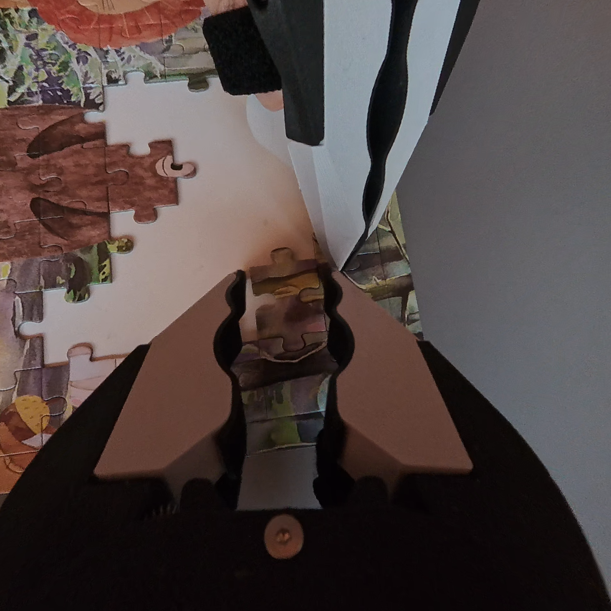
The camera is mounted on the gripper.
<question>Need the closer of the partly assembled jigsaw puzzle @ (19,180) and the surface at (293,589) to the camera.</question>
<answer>surface at (293,589)</answer>
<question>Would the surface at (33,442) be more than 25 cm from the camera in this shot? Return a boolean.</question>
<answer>False</answer>
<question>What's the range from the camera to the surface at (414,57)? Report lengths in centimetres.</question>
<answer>10.9</answer>
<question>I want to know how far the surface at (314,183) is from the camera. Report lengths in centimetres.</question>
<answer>11.4</answer>
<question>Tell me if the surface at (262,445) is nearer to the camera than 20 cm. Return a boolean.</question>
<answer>True</answer>
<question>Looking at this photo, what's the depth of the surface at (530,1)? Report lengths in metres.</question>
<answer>0.194</answer>
